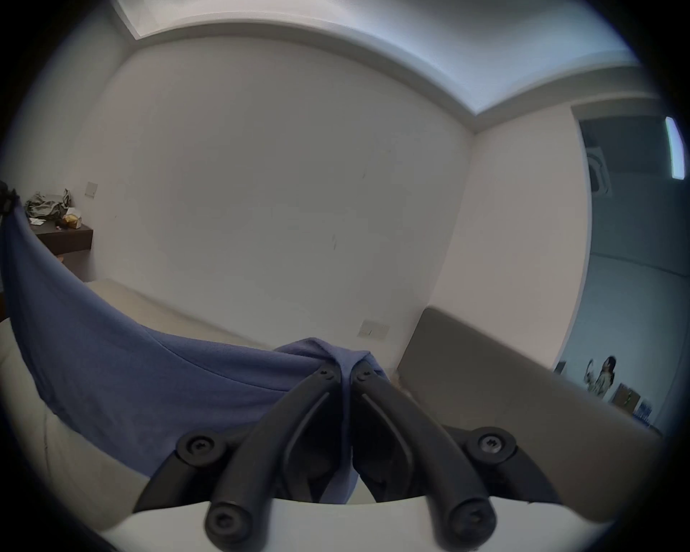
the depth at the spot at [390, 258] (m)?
1.100
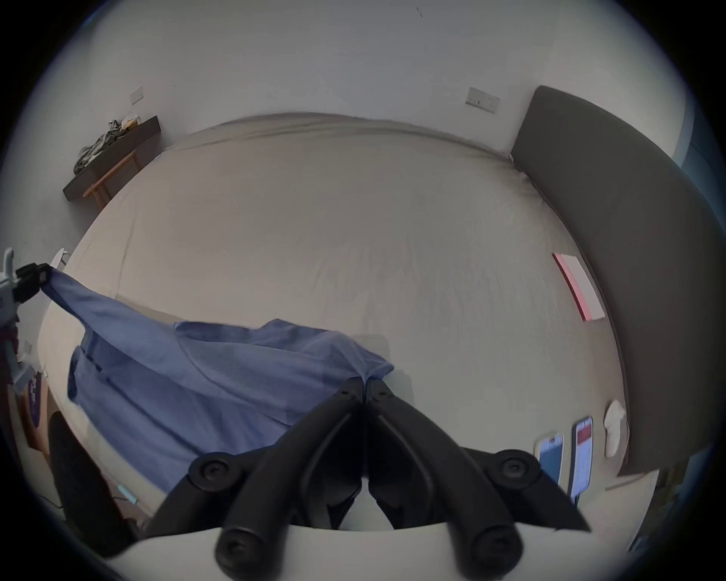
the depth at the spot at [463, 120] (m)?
0.804
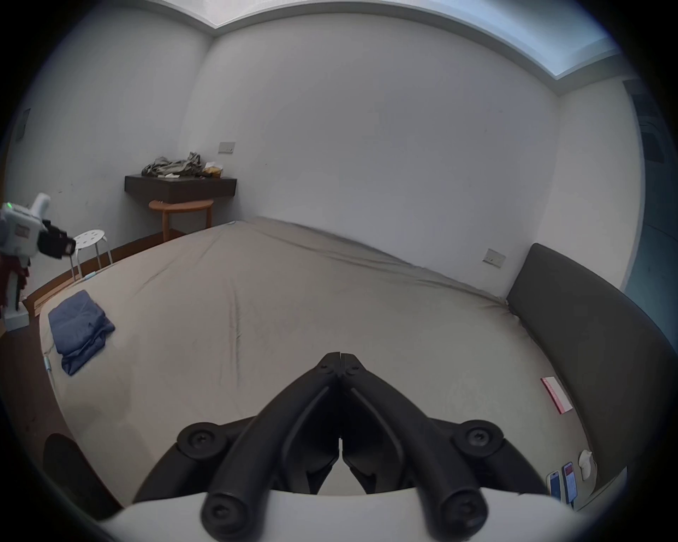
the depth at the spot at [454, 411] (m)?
0.358
